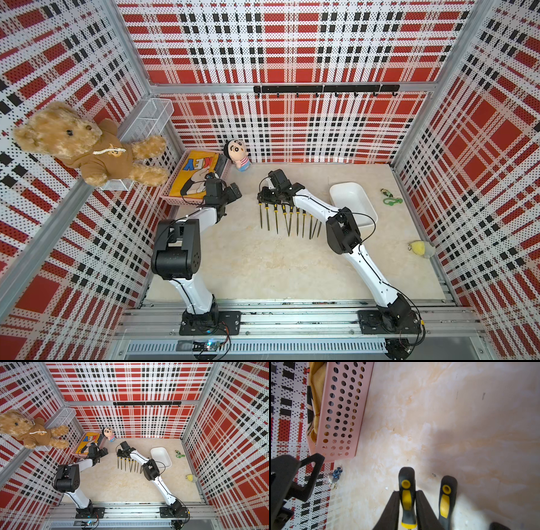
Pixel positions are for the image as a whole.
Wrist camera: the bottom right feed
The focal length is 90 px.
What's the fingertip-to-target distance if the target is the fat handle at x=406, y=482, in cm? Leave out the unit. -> 2.4
